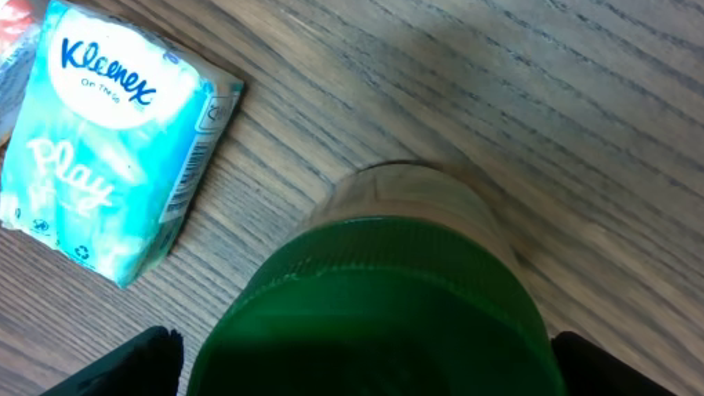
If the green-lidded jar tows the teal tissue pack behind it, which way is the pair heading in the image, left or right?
Right
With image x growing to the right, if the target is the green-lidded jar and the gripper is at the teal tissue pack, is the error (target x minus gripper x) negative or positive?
Positive
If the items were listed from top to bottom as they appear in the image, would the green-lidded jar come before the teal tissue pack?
No
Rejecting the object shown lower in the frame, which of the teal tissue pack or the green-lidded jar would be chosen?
The teal tissue pack
